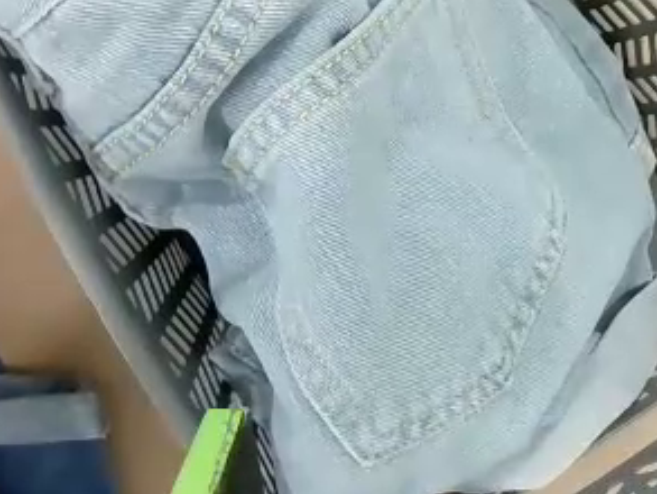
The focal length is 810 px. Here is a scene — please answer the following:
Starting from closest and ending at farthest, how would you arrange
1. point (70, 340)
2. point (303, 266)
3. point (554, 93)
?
point (303, 266), point (554, 93), point (70, 340)

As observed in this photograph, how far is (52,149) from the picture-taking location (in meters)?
0.22

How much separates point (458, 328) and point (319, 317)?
0.04m

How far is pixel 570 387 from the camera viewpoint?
28.8 centimetres

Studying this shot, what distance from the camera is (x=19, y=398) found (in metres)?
0.31

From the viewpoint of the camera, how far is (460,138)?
0.24 m

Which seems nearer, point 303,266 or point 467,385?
point 303,266

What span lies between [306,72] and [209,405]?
0.11 m

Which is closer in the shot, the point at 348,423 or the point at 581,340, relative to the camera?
the point at 348,423

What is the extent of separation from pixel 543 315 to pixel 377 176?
0.08 m

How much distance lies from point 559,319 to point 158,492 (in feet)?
0.66

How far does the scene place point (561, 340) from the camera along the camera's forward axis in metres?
0.26

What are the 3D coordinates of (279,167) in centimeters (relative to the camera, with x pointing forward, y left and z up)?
(20.4, 1.3, 2.0)

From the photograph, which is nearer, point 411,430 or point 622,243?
point 411,430

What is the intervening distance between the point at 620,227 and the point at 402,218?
0.10 metres

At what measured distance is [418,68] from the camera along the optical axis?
0.734 feet

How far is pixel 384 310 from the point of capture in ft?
0.72

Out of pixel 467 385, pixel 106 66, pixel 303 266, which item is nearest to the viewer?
pixel 106 66

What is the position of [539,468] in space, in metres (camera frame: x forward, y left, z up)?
(0.282, -0.074, -0.082)

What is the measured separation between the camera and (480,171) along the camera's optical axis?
24.3 centimetres

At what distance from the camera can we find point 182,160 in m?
0.21

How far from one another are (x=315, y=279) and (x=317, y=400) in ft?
0.11

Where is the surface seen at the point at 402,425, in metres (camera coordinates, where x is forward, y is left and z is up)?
(0.230, -0.020, -0.052)
